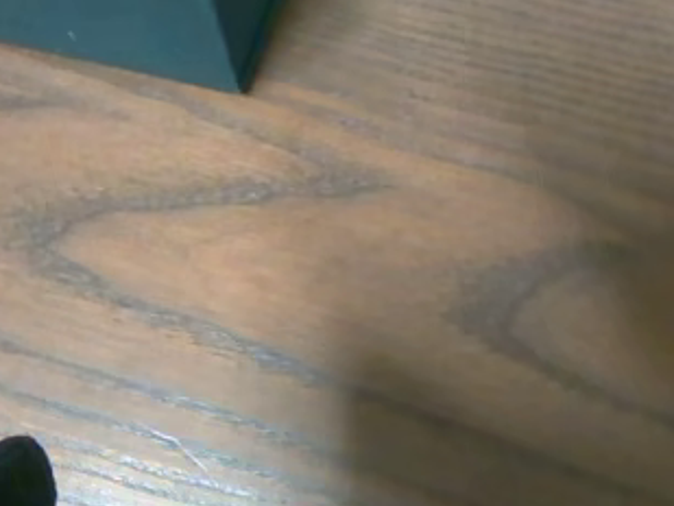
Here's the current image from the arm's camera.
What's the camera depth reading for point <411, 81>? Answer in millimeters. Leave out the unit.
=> 237
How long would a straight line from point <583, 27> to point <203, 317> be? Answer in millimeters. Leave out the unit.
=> 162
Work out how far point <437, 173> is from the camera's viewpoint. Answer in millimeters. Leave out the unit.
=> 225
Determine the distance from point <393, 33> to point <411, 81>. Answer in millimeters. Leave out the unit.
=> 20
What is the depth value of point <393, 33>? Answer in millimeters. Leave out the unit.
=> 243
